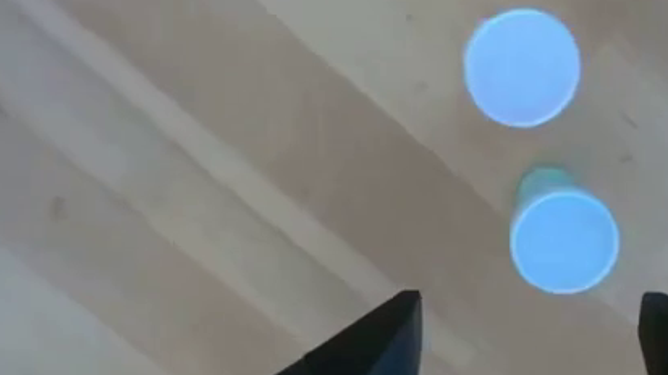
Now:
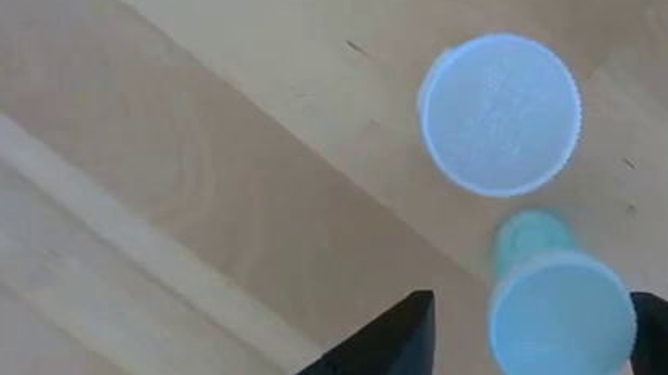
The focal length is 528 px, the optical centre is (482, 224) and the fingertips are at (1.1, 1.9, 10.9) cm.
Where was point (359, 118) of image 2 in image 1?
[413, 79]
